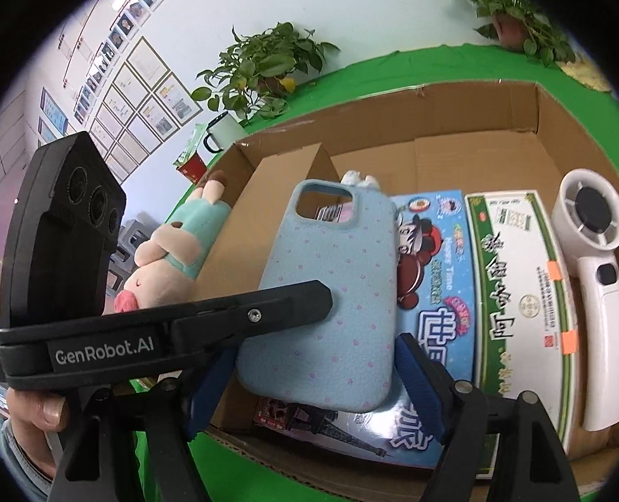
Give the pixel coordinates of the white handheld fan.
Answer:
[592, 261]

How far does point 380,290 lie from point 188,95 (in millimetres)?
1479

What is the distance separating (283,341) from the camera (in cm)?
10.9

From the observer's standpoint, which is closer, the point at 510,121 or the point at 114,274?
the point at 510,121

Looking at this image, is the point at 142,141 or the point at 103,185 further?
the point at 142,141

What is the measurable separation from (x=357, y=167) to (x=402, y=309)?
0.710 ft

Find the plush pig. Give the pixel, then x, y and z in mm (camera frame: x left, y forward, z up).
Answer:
[169, 265], at (123, 199, -11)

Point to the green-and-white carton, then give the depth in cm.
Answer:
(518,306), 9.7 cm

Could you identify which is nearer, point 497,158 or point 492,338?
point 492,338

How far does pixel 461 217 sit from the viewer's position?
0.150 m

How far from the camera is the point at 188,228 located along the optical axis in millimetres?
212

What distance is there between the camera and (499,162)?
0.646 feet

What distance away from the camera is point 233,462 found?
152 millimetres

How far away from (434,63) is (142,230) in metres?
2.892

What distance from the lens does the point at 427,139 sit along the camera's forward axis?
26.9 cm

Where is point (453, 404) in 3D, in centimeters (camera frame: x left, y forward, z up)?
(-4.6, 6.0, -4.9)

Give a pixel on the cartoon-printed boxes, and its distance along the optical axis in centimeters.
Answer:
(432, 277), 13.7 centimeters

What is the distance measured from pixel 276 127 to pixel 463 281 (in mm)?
316

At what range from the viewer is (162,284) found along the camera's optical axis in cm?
18.4

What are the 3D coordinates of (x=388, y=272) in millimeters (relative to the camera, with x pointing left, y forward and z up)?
(-42, 131, -12)

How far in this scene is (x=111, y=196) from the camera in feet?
0.366
